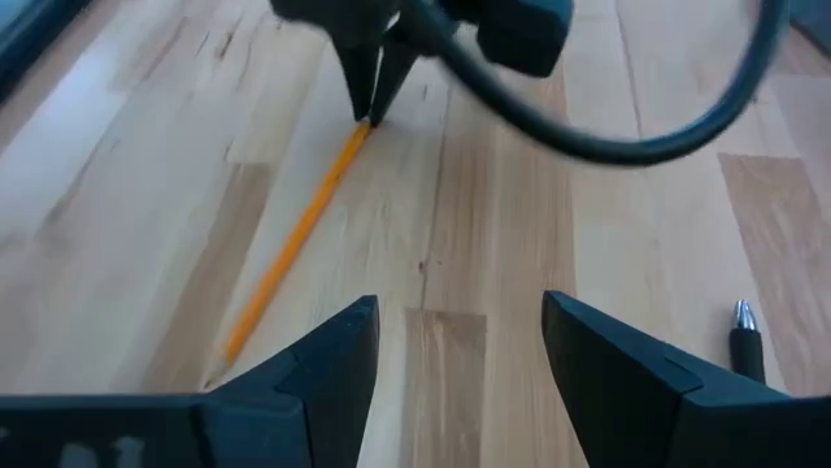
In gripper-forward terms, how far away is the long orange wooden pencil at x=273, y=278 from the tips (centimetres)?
The remaining forward travel before the fingers are even with the long orange wooden pencil at x=273, y=278 is 10.3 centimetres.

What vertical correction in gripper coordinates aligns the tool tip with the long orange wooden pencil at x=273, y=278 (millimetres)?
For the arm to point straight at the long orange wooden pencil at x=273, y=278, its up/down shift in the end effector's frame is 39 millimetres down.

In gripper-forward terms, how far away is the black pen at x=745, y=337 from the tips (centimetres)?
The remaining forward travel before the fingers are even with the black pen at x=745, y=337 is 6.4 centimetres.

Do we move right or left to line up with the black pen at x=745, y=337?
The black pen at x=745, y=337 is positioned to the gripper's right.

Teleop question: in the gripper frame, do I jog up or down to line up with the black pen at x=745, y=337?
For pointing at the black pen at x=745, y=337, the required vertical shift in the gripper's own frame is down.

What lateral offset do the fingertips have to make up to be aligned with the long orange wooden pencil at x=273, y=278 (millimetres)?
The sideways correction needed to align the end effector with the long orange wooden pencil at x=273, y=278 is 87 millimetres to the left.

